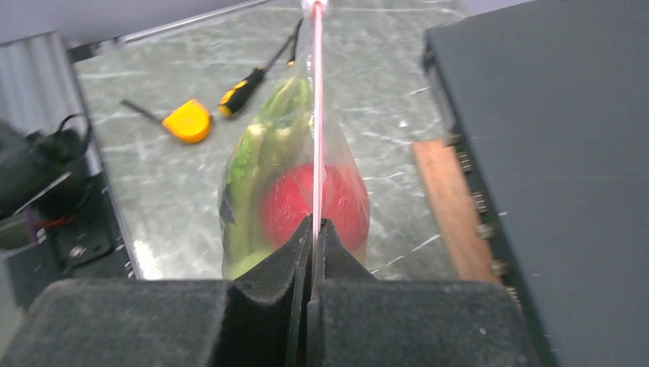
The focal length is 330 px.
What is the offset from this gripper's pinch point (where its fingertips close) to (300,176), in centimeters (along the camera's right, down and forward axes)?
(-1.0, -2.2, 2.8)

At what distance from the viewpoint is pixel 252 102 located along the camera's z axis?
1.742 ft

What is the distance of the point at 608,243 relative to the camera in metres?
0.184

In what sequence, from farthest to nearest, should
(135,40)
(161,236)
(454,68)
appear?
(135,40)
(161,236)
(454,68)

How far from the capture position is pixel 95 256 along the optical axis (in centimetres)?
41.2

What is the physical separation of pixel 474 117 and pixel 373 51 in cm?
42.8

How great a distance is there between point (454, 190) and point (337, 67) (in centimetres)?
28.5

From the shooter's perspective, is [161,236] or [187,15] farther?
[187,15]

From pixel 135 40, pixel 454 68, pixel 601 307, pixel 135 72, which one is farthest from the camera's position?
pixel 135 40

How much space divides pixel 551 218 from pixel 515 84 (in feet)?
0.296

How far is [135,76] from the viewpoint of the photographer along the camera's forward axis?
529 millimetres

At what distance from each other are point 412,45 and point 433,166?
25.3cm

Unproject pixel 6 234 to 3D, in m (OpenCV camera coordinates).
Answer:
(-0.406, 0.066, 0.412)

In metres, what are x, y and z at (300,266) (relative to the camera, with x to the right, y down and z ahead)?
(-0.008, 0.023, 0.089)

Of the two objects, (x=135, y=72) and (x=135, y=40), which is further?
(x=135, y=40)

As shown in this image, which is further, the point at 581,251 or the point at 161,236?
the point at 161,236

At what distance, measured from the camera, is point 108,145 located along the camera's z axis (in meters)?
0.480

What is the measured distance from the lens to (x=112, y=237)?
0.429 metres

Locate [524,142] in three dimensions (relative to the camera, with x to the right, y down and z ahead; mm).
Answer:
(121, -25, 206)

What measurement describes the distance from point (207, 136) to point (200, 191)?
0.089m

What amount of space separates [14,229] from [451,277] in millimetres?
573

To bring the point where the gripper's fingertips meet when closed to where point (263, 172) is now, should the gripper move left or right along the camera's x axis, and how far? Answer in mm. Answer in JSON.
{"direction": "left", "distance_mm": 32}

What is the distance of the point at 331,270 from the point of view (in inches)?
3.35

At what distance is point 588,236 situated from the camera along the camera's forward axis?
0.186 m

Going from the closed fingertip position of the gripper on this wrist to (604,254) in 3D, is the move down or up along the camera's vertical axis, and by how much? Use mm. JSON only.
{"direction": "down", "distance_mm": 22}

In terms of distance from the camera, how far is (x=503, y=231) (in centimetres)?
19.5

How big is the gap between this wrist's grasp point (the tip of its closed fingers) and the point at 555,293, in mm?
139
